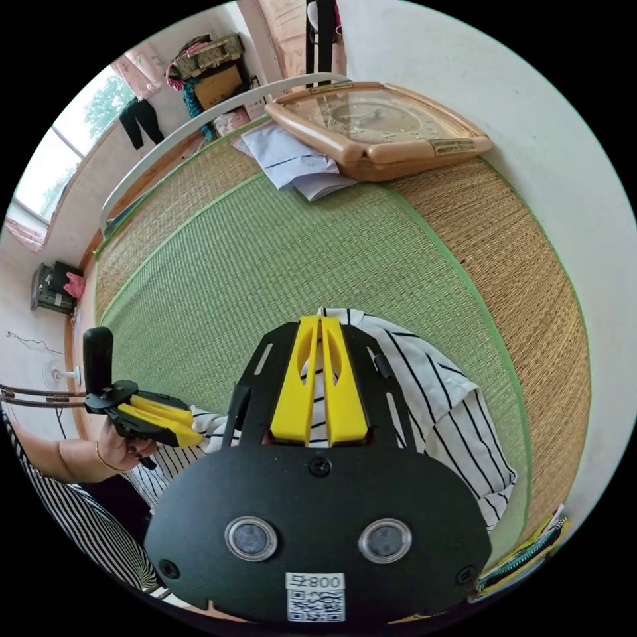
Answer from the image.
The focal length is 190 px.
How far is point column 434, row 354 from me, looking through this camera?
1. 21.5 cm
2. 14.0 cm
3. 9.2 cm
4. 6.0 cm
1
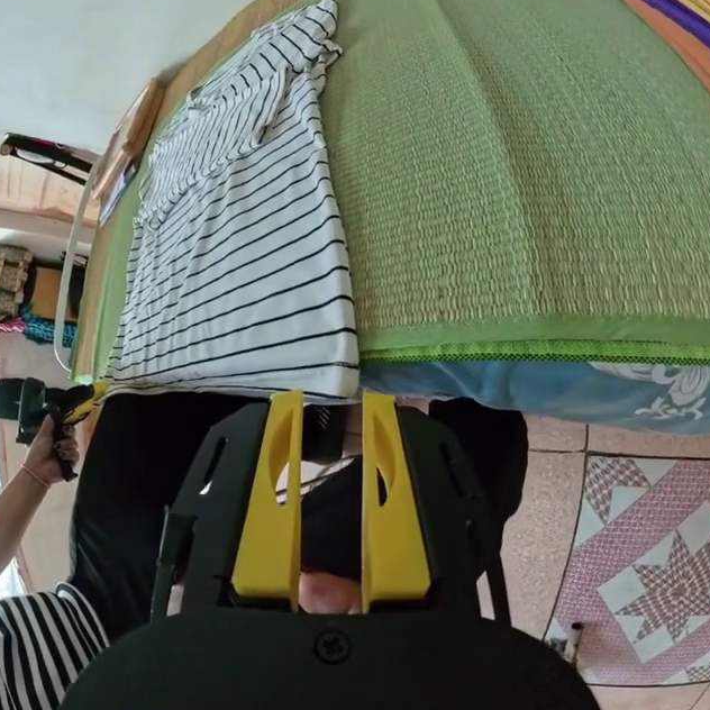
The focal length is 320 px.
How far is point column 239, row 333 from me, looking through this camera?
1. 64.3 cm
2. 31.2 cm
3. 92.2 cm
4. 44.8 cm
2
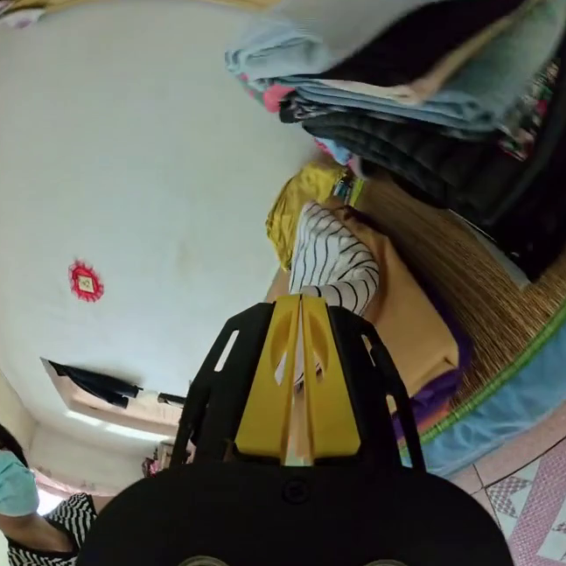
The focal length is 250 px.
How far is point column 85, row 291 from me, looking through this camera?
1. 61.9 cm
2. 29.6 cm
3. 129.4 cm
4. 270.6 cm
3
